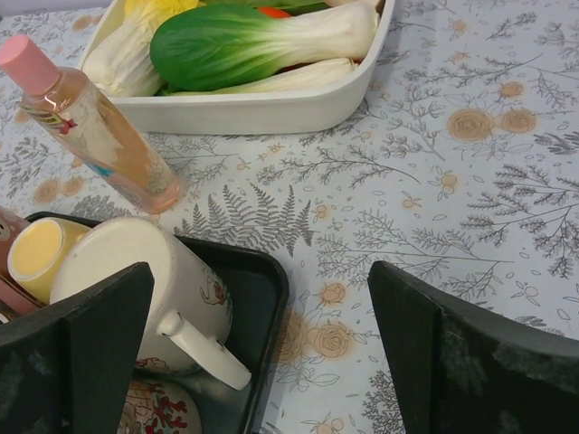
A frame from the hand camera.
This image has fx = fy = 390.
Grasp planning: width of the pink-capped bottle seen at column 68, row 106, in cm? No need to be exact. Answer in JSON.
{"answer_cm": 5}

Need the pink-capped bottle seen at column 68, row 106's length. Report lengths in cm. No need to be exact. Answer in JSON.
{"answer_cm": 20}

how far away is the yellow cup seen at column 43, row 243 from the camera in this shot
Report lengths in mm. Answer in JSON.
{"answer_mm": 315}

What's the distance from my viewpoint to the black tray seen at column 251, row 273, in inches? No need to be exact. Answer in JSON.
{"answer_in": 14}

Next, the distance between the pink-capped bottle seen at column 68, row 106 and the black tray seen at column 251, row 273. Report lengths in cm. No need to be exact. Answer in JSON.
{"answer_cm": 20}

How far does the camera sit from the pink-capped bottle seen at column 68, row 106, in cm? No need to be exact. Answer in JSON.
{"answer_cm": 30}

